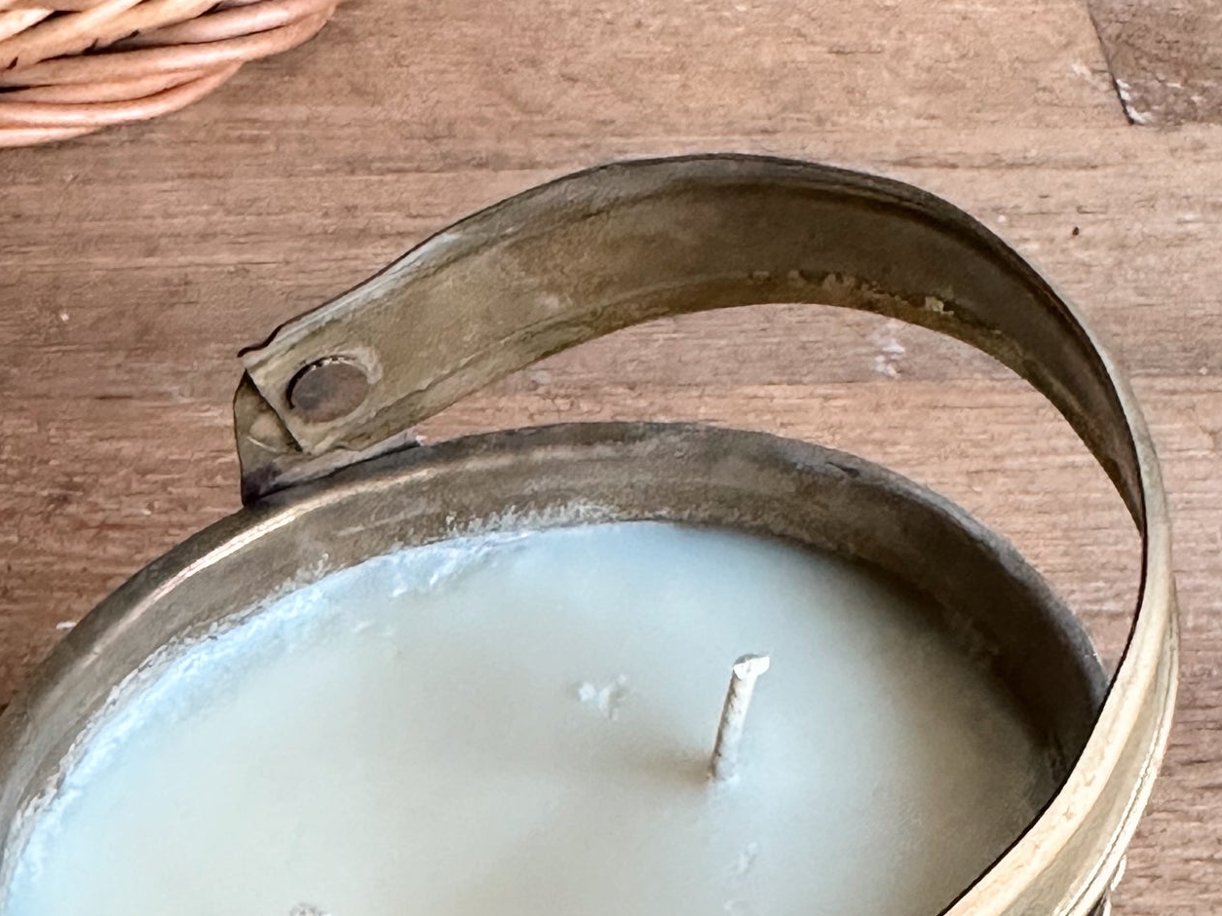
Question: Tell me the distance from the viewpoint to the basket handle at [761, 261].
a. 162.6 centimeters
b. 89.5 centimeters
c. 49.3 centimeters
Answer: c.

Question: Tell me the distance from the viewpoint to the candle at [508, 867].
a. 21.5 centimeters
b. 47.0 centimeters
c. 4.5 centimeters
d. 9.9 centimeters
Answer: b.

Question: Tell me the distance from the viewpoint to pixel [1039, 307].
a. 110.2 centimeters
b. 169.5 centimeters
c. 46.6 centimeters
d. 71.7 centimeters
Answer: c.

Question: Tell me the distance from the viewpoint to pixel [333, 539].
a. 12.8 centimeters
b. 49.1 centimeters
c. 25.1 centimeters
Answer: b.

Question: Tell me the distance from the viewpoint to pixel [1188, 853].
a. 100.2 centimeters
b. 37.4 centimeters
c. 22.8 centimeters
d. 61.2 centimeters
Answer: d.

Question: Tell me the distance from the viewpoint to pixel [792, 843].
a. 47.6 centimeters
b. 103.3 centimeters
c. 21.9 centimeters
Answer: a.

